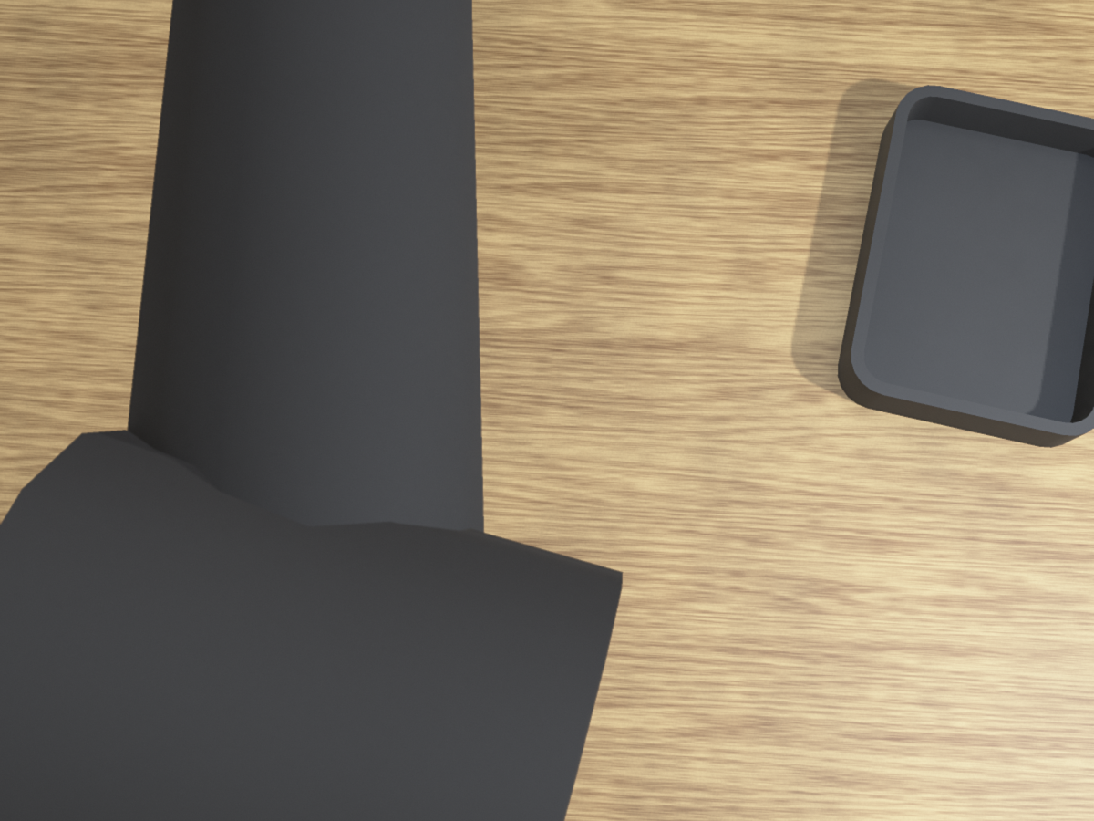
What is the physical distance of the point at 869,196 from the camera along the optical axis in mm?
650

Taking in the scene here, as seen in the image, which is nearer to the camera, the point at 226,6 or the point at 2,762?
the point at 2,762

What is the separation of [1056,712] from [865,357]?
0.591 feet

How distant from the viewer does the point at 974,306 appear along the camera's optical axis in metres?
0.635

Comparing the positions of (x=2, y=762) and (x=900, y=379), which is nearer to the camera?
(x=2, y=762)

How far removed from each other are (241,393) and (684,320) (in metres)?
0.458

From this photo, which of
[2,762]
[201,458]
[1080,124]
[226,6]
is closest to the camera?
[2,762]

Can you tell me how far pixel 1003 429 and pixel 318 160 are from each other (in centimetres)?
46.8

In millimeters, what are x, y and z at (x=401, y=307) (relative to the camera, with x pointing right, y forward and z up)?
(-22, 205, 16)

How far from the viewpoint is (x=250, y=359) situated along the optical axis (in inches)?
7.69

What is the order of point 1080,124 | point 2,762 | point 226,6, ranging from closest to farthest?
point 2,762 < point 226,6 < point 1080,124

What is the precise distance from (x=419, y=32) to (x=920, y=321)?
447 mm

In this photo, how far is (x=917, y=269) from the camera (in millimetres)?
639

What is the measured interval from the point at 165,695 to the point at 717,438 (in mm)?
477

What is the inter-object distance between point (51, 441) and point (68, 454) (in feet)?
1.533

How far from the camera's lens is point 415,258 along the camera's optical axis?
0.212 m

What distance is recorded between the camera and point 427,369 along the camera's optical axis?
20.5 centimetres

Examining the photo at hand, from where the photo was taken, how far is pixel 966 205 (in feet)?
2.117

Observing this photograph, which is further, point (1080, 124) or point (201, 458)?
point (1080, 124)

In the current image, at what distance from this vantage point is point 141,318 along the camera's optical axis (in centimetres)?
21.6

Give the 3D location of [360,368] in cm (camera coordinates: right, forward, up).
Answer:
(-2.7, 19.8, 0.6)

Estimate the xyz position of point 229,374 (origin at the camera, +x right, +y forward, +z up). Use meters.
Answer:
(-0.046, 0.194, 0.005)

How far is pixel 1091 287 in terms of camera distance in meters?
0.637
